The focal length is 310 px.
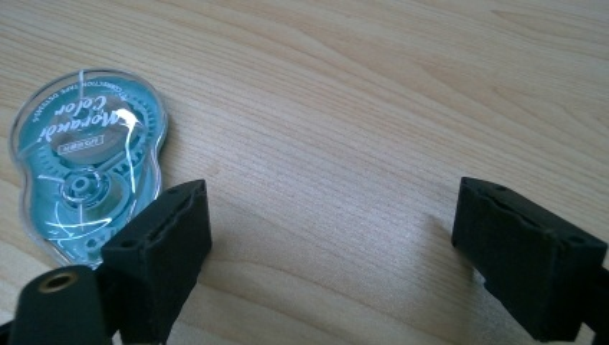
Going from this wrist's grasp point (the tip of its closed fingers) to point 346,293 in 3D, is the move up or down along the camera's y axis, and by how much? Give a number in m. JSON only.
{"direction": "down", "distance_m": 0.028}

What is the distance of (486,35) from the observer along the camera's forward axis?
15.2cm

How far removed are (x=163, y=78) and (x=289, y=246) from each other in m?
0.095

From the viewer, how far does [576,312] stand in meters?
0.061

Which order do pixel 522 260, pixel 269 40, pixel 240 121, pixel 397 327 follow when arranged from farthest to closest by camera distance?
pixel 269 40
pixel 240 121
pixel 397 327
pixel 522 260

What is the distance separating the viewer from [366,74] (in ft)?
0.455

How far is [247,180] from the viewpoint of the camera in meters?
0.113

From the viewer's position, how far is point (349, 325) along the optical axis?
0.090m

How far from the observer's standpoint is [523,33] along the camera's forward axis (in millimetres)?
153

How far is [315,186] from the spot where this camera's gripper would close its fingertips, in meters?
0.006

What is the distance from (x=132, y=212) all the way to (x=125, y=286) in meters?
0.047

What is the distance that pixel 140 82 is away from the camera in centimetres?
11.9

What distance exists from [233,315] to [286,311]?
0.016 meters

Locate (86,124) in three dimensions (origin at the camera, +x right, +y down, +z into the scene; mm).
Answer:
(-75, -17, 107)

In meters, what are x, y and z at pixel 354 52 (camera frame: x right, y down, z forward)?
(0.024, -0.057, 0.146)

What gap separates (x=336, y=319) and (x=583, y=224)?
0.297 feet

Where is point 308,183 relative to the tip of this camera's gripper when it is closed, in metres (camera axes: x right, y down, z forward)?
(-0.007, -0.005, 0.000)

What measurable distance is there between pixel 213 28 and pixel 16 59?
0.090m

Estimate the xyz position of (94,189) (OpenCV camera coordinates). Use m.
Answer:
(-0.066, 0.005, 0.098)

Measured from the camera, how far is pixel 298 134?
123mm

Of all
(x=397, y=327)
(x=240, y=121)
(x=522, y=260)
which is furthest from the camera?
(x=240, y=121)

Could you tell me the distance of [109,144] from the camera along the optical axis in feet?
0.347

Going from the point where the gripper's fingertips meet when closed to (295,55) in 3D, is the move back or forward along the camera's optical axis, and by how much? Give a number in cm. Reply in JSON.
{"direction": "forward", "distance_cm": 3.2}

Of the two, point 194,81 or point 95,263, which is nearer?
point 95,263

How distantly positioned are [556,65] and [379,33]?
82mm

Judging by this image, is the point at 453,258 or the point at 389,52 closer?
the point at 453,258

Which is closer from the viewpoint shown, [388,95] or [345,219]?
[345,219]
